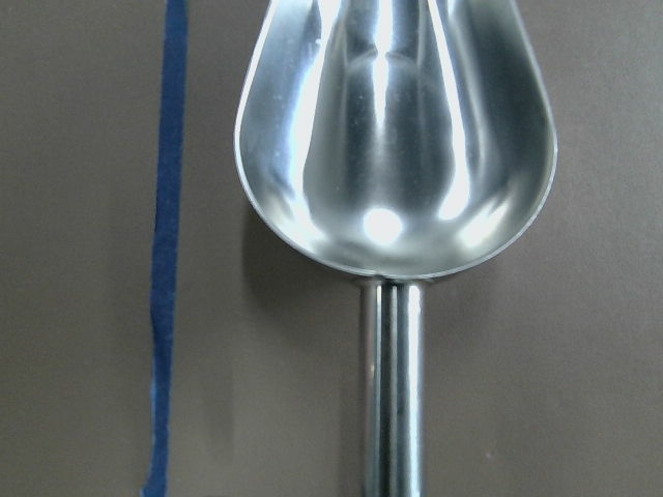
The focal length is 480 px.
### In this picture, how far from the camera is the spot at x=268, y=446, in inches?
7.0 inches or so.

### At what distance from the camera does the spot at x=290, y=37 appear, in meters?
Around 0.181 meters.

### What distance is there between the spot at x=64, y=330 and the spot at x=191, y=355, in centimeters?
It comes to 5.0 centimeters.

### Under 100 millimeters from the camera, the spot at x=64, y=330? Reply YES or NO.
NO

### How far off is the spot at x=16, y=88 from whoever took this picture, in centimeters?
Depth: 19.6 centimeters.

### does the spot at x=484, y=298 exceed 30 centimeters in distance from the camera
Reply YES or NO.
NO

